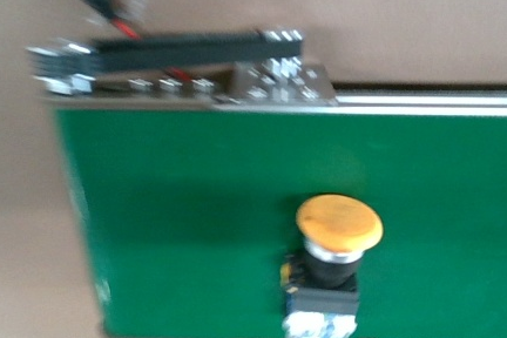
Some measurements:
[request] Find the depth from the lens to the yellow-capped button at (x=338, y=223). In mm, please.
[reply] 216 millimetres
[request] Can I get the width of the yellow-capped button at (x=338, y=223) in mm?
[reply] 40 millimetres
